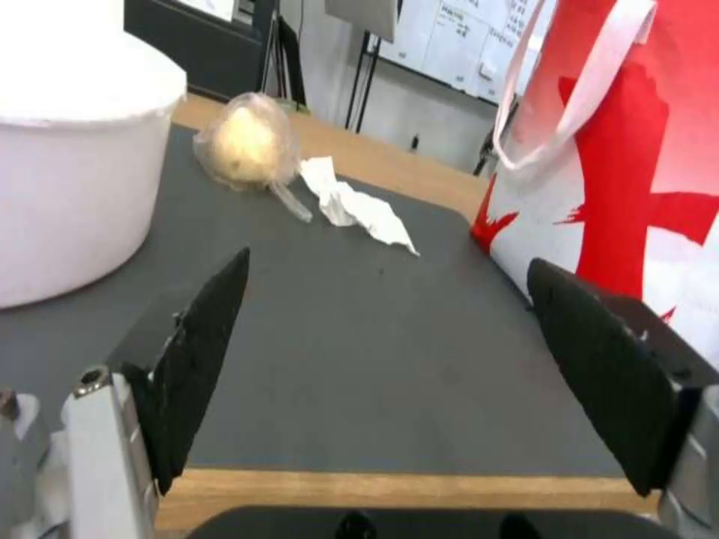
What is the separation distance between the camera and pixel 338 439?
21.4 centimetres

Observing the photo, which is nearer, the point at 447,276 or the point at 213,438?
the point at 213,438

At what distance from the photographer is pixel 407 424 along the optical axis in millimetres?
239

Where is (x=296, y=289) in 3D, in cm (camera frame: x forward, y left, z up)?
(30.5, 5.1, -1.1)

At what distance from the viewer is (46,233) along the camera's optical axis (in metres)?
0.184

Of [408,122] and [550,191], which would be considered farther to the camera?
[408,122]

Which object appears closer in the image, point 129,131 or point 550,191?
point 129,131

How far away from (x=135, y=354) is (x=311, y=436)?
0.475 ft

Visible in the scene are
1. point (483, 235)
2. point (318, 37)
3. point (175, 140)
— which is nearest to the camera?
point (175, 140)

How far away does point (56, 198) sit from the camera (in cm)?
17.9

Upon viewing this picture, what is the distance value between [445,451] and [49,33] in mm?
390

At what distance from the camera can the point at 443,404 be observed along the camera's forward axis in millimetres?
265

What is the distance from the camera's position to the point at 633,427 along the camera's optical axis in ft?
0.273

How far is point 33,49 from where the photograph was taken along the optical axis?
29.2 centimetres

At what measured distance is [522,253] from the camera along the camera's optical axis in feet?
1.384

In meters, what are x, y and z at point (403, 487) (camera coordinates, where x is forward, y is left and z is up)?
(0.207, -0.026, -0.092)

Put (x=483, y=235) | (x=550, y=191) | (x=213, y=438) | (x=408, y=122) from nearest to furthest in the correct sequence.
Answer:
(x=213, y=438)
(x=550, y=191)
(x=483, y=235)
(x=408, y=122)

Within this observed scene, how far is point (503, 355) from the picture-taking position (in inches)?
13.38

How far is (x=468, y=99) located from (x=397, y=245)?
132.42 inches

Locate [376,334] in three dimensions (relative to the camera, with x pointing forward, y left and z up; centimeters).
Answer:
(29.8, -1.5, -3.8)

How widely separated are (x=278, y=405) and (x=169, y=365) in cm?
14.3

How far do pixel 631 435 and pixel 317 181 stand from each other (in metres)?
0.399

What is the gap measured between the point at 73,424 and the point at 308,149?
1.911 feet
